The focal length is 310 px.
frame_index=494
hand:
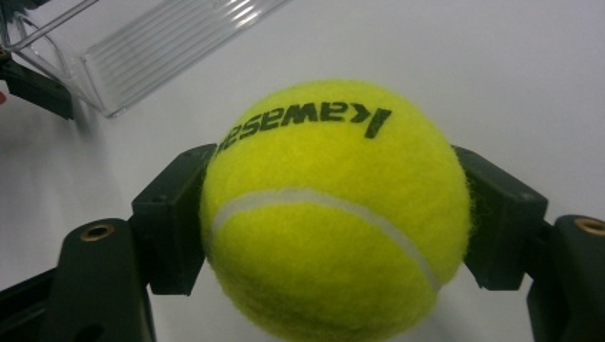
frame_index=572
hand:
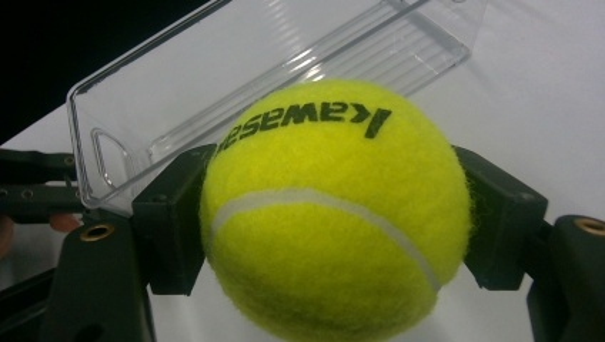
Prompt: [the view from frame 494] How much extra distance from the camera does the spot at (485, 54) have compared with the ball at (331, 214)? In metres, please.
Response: Approximately 0.133 metres.

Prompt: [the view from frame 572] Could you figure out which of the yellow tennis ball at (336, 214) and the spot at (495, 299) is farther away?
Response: the spot at (495, 299)

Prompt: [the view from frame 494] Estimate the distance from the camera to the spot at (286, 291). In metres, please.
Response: About 0.061 metres.

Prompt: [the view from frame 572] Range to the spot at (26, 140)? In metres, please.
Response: The depth is 0.309 metres.

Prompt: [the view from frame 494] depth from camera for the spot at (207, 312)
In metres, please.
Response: 0.161 metres.

